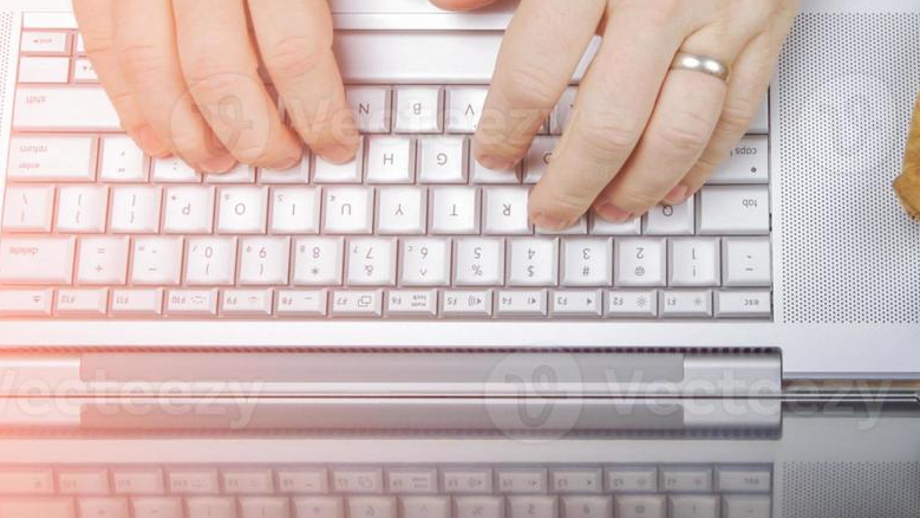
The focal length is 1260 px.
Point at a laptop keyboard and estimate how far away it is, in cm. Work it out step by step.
Pixel: (345, 221)
Opposite edges: (4, 195), (770, 253)
Apparent size = √((770 - 4)² + (253 - 195)²) = 768 px
True size ≈ 26.8 cm
Distance from the camera = focal length · true size / apparent size = 1260 · 26.8 / 768 = 44.0 cm
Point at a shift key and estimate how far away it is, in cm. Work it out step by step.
Pixel: (64, 110)
Opposite edges: (15, 107), (117, 111)
Apparent size = √((117 - 15)² + (111 - 107)²) = 102 px
True size ≈ 3.6 cm
Distance from the camera = focal length · true size / apparent size = 1260 · 3.6 / 102 = 44.5 cm
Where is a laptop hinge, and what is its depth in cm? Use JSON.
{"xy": [379, 390], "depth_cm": 42.9}
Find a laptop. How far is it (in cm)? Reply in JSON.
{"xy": [399, 282], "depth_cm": 43.4}
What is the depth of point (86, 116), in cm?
44.8
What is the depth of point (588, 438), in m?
0.413
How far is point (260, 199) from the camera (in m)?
0.438
